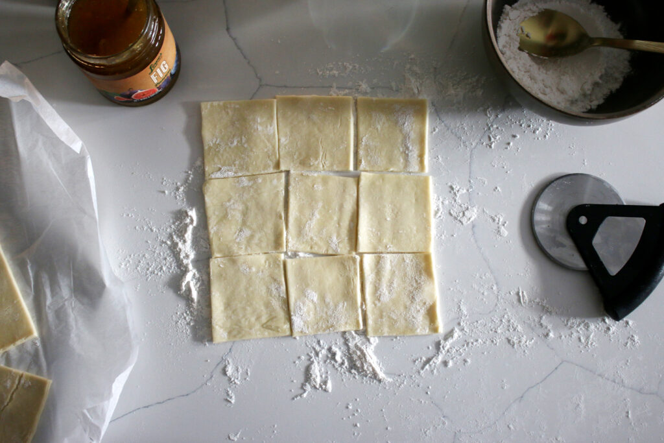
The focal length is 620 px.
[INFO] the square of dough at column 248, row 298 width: 7 cm
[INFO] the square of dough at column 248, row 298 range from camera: 54 cm
